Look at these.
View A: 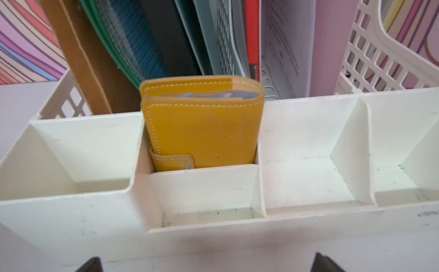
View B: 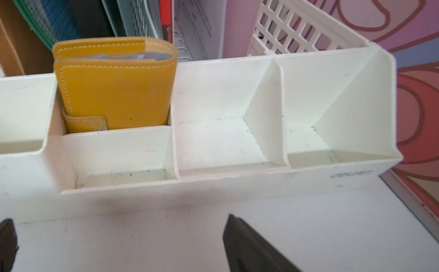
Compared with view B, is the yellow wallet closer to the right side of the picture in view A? yes
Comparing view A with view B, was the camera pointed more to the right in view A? no
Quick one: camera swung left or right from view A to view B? right
